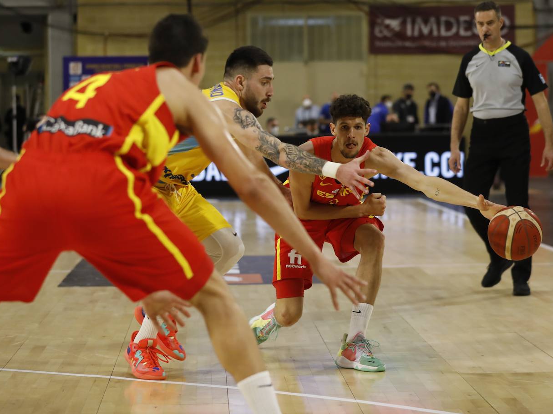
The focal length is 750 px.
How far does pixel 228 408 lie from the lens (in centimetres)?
319

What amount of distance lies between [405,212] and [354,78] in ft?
30.5

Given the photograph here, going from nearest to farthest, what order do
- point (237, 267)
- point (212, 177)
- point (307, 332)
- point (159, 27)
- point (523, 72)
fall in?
point (159, 27) → point (307, 332) → point (523, 72) → point (237, 267) → point (212, 177)

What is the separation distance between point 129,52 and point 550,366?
17235mm

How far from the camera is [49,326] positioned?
4.66 meters

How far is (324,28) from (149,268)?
18143 mm

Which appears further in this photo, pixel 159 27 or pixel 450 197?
pixel 450 197

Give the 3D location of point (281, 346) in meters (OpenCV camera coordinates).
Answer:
(0.03, 0.79, 4.25)

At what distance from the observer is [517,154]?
18.2ft

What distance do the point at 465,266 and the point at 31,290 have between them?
514 cm

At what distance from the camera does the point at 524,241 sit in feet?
12.9

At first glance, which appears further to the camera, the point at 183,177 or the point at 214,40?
the point at 214,40

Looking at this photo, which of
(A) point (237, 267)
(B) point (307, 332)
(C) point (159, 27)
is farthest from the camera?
(A) point (237, 267)

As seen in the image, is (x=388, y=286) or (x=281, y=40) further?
(x=281, y=40)

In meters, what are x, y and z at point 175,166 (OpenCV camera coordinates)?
(-0.52, -0.21, 3.86)

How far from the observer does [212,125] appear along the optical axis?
2194mm

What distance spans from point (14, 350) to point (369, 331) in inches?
80.8

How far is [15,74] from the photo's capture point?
14957 millimetres

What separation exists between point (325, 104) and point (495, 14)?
43.7ft

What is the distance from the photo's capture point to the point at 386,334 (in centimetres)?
447

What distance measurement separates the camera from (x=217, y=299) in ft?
7.49

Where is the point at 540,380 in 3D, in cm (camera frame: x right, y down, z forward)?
(125, 82, 355)

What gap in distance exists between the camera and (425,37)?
63.3 feet
